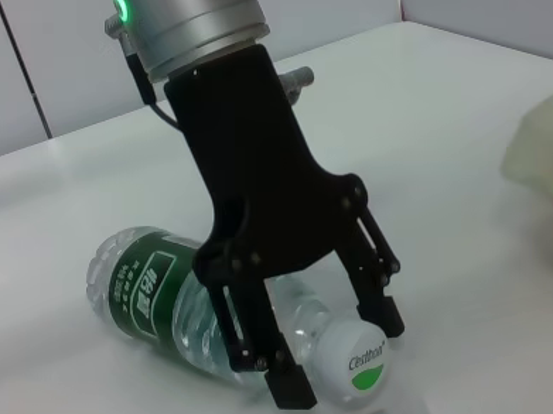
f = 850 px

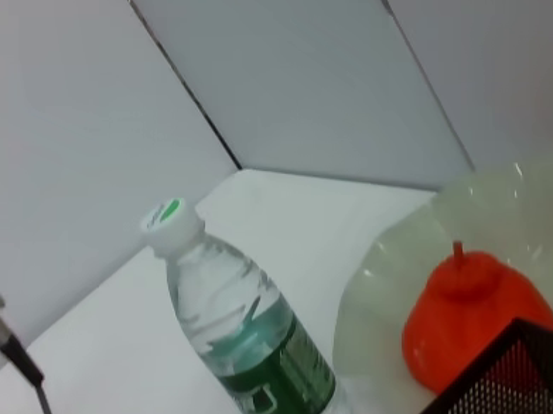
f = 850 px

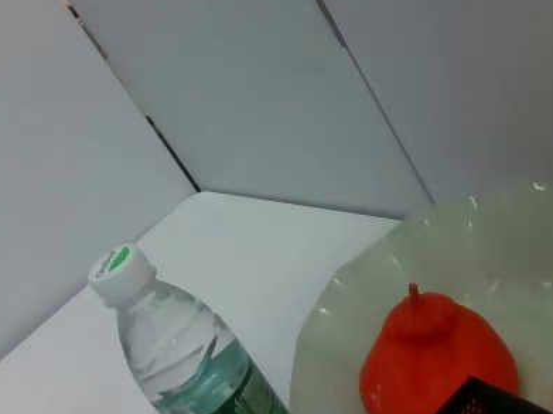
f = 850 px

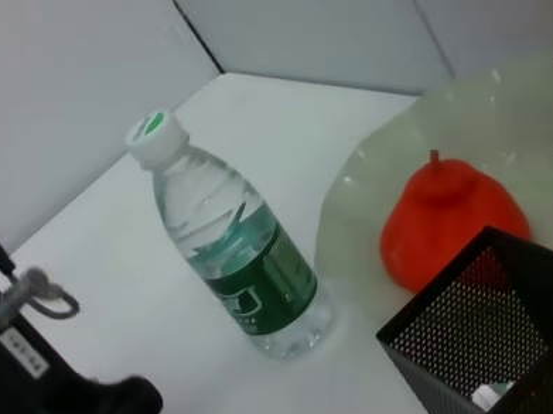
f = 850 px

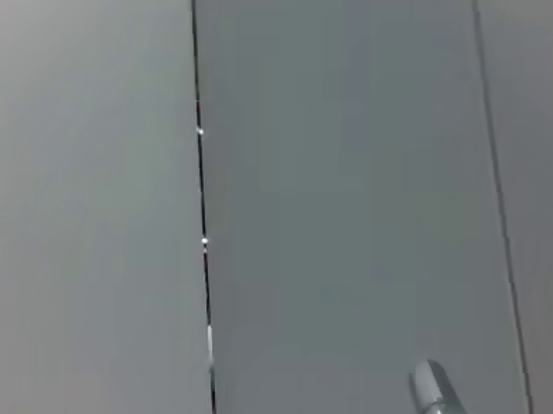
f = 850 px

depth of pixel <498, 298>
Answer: Roughly 62.0 centimetres.
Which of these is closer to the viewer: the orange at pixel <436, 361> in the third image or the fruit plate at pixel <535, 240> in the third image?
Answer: The orange.
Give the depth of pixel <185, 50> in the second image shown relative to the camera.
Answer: Roughly 90.2 centimetres.
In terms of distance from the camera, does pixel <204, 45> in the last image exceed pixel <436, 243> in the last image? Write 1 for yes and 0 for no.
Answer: 1
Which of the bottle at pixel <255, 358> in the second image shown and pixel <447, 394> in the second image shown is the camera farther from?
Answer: The bottle at pixel <255, 358> in the second image shown.
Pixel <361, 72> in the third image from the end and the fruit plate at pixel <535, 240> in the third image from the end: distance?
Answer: Roughly 17.2 centimetres.
